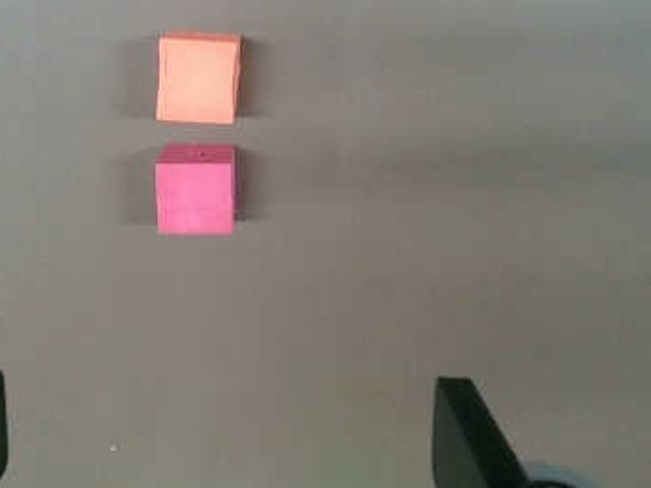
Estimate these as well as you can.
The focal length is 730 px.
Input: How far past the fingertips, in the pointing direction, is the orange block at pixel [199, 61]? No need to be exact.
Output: 40 centimeters from the fingertips.
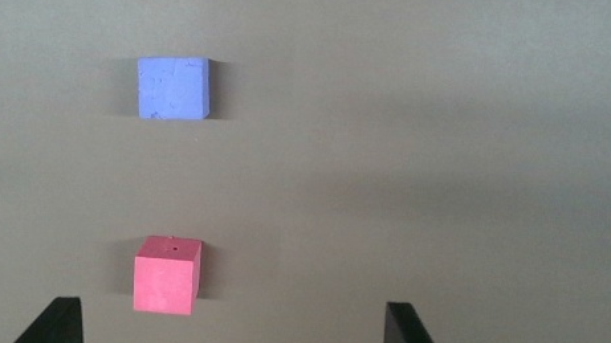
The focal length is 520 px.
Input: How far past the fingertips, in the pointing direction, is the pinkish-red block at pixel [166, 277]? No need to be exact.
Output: 35 centimeters from the fingertips.
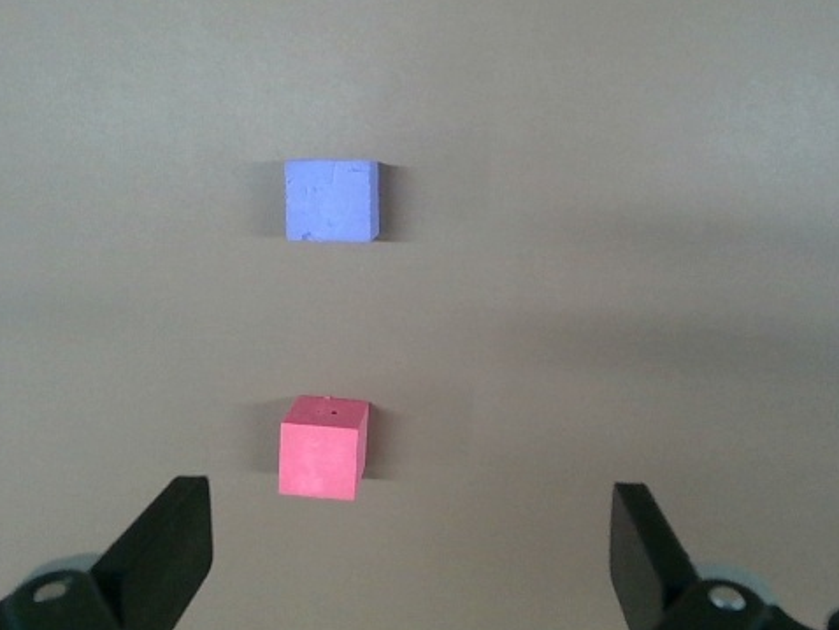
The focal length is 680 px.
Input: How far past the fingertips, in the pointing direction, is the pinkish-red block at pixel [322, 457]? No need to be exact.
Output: 35 centimeters from the fingertips.
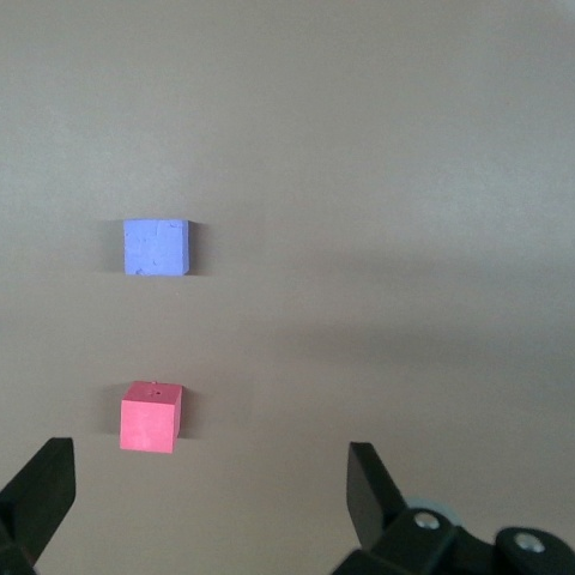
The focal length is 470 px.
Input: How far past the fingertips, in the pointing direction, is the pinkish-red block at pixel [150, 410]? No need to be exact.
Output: 35 centimeters from the fingertips.
